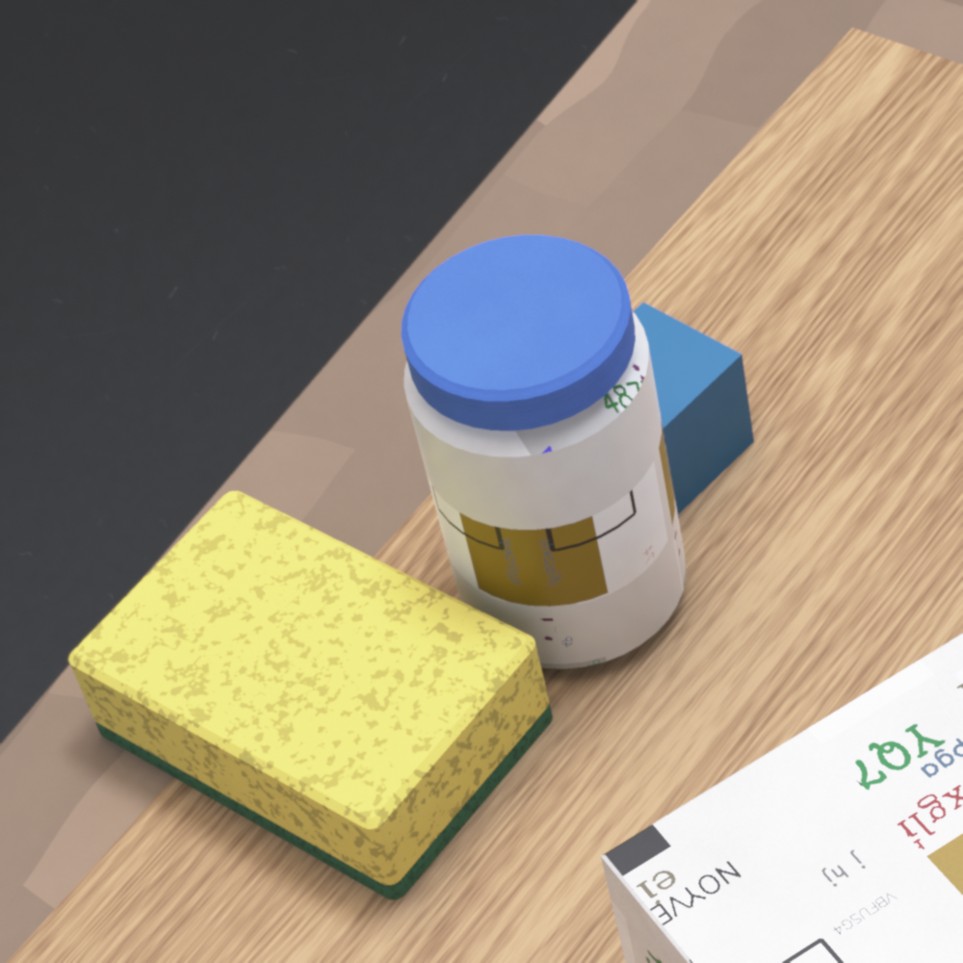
(1) am i right that the jar near (x=545, y=446) is further from camera than the point at (x=923, y=325)
Solution: no
(2) Estimate the real-world distance between the point at (x=625, y=905) and the jar near (x=545, y=446). Answer in mm. Leave out the unit.
Solution: 117
(3) For this image, determine the depth of the sponge near (x=315, y=691). Answer in mm. Leave out the unit.
Solution: 783
(4) How far does the camera sit from the point at (x=347, y=726) (mm)? Leave out the unit.
Solution: 774
(5) In this picture, how far from the camera is the point at (x=802, y=388) (mm)? Leave out the unit.
Solution: 876
(6) Need to know if the point at (x=33, y=42) is further from the camera than the point at (x=427, y=288).
Solution: yes
